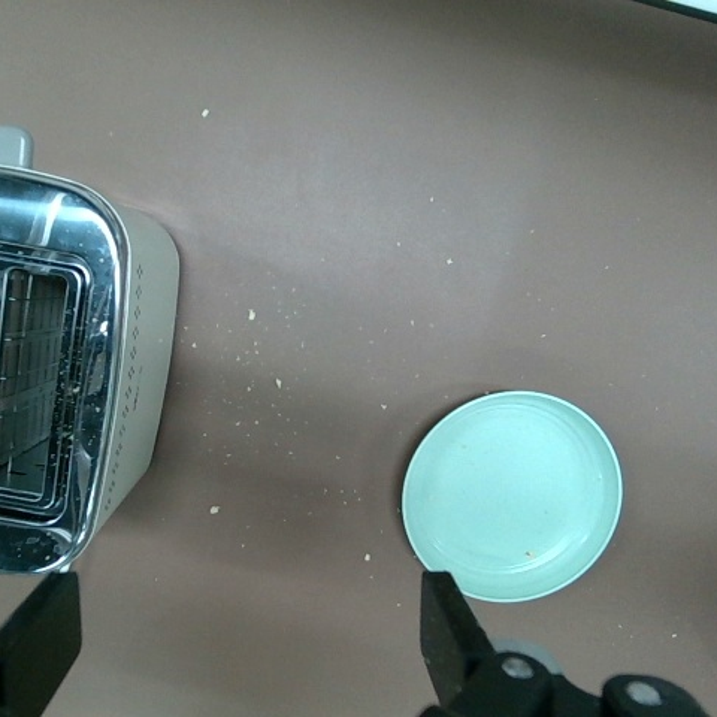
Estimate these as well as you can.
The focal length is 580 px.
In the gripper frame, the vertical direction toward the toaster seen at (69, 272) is up.
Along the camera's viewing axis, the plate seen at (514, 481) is 533 mm out.
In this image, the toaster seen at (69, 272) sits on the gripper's left.
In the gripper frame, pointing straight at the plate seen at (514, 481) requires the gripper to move down.
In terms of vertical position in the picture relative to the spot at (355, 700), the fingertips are further up.
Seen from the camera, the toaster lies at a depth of 333 mm.
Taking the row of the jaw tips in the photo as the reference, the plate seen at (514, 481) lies above it.
